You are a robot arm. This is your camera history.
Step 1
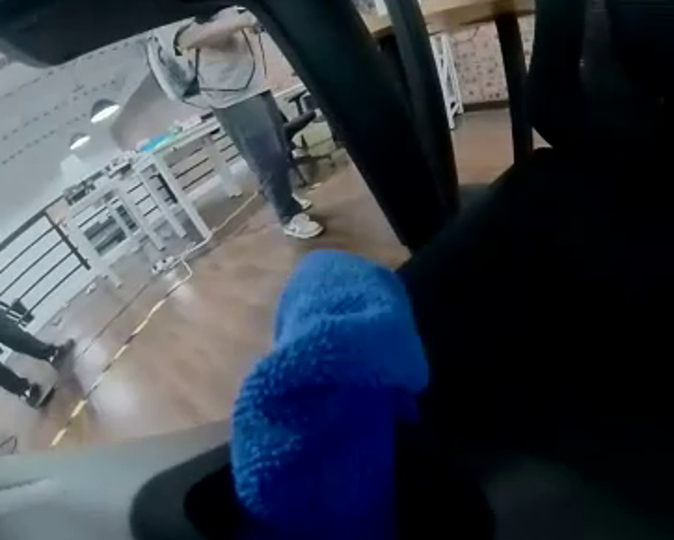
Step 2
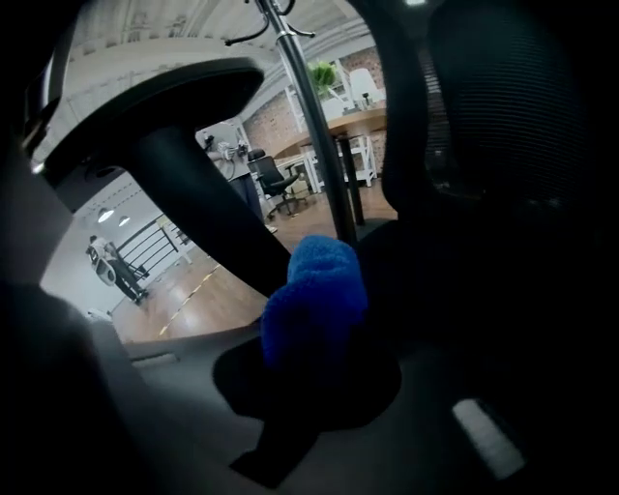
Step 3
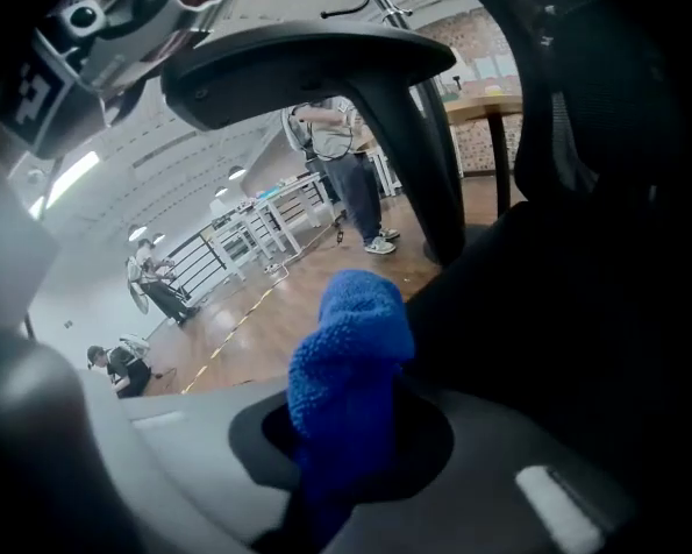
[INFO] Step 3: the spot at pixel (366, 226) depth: 126 centimeters
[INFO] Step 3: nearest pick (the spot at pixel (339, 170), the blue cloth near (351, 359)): the blue cloth near (351, 359)
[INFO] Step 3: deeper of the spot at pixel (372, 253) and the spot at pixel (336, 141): the spot at pixel (372, 253)
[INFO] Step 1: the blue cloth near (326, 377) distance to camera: 6 centimeters
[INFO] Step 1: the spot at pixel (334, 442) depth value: 6 centimeters
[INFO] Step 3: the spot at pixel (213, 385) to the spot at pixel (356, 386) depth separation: 87 centimeters
